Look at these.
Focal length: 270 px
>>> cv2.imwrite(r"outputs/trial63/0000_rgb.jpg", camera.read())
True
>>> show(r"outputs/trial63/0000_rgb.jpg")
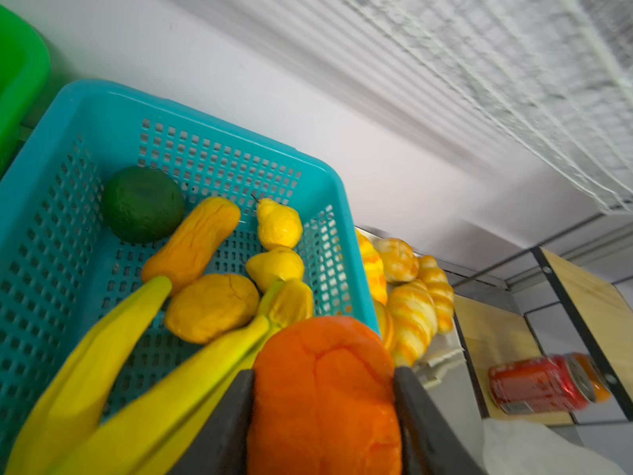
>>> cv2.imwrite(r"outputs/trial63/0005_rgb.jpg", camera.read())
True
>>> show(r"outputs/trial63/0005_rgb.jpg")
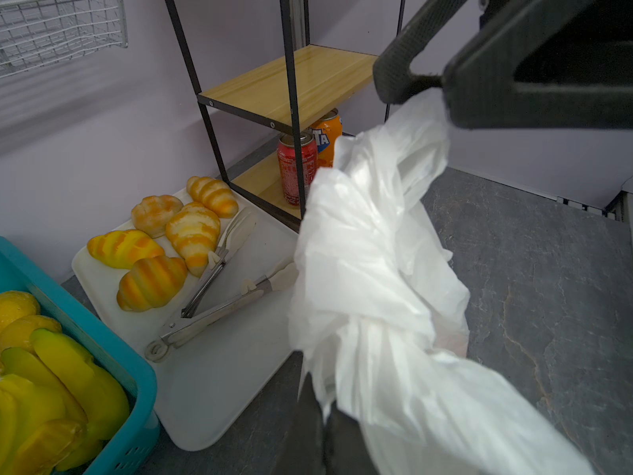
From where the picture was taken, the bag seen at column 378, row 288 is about 7 cm away.
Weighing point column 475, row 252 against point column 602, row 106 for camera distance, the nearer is point column 602, row 106.
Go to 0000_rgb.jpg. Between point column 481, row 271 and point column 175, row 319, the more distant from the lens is point column 481, row 271.
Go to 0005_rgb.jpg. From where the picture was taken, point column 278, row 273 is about 37 cm away.
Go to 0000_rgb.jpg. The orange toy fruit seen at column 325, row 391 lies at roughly 7 cm from the camera.
